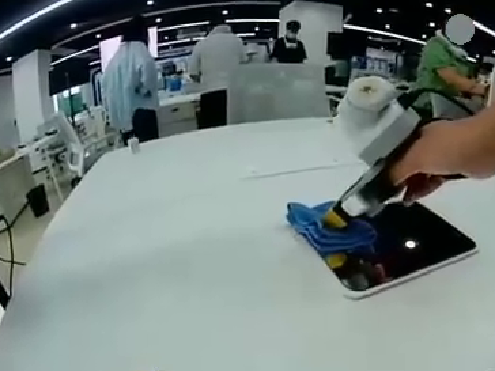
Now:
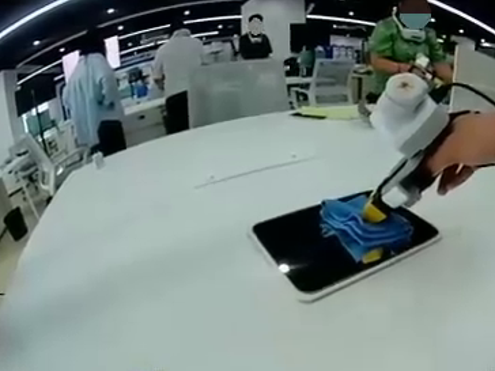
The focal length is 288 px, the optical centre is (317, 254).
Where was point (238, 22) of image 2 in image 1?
[275, 26]
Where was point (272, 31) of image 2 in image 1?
[308, 38]
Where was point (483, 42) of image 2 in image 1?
out of view
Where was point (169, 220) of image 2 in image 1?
[203, 209]
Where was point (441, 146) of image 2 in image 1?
moved
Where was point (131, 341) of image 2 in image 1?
[157, 323]
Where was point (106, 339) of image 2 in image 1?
[130, 318]
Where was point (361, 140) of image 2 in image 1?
hidden
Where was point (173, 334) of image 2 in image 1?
[203, 320]
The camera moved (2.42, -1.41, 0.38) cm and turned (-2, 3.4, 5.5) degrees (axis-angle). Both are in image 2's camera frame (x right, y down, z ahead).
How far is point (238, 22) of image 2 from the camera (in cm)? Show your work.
Same point in image 1: (275, 26)
Lens distortion: too large to triangulate
Depth by eye ≈ 440.3 cm
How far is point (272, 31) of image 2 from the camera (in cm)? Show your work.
Same point in image 1: (308, 38)
Lens distortion: too large to triangulate
Depth by eye ≈ 457.9 cm
